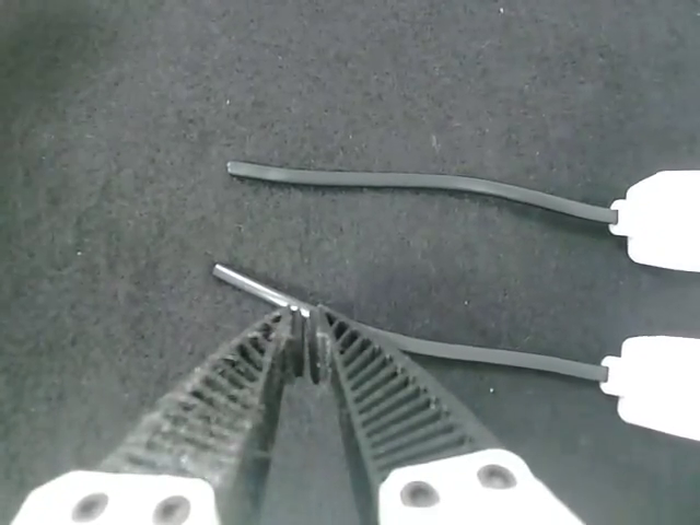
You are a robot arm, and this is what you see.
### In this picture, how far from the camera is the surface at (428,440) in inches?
3.4 inches.

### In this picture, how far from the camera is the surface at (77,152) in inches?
6.8 inches.

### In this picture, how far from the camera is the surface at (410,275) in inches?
6.6 inches.

